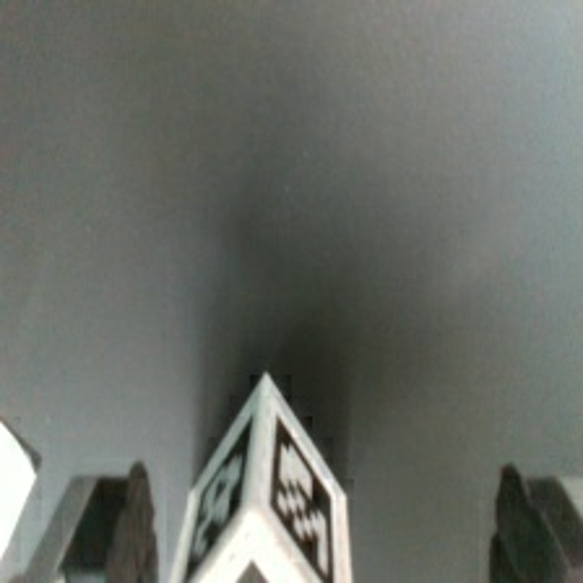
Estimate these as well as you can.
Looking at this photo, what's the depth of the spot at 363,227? Its depth is about 9.7 centimetres.
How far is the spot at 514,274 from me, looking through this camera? 9.9 centimetres, roughly.
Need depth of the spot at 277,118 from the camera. Looks like 9.2 centimetres.
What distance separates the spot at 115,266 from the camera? It's roughly 10.0 centimetres from the lens.
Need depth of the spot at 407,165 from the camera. I'd estimate 9.4 centimetres.
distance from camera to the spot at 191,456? Approximately 11.1 centimetres.
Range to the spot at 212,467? Around 10.8 centimetres.
